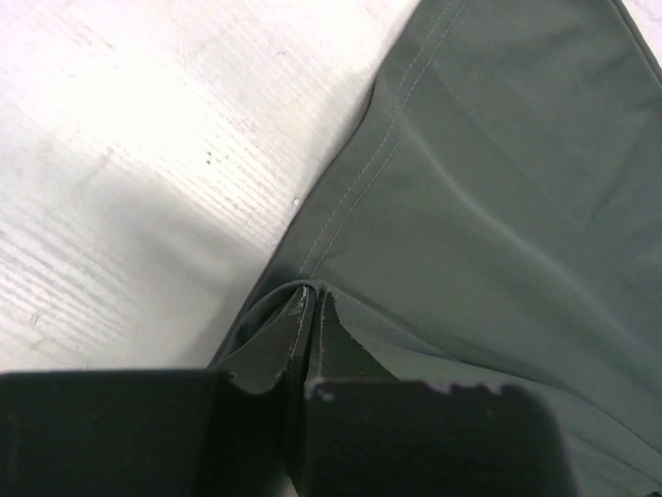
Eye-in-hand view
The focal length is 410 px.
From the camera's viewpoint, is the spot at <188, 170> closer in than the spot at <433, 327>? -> yes
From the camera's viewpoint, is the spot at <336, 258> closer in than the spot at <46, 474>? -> no
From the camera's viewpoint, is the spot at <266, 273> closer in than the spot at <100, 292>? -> no
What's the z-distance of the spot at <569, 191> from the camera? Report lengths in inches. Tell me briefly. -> 9.4 inches, roughly.
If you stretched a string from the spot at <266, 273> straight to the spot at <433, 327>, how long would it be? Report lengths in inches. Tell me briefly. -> Estimated: 3.8 inches.
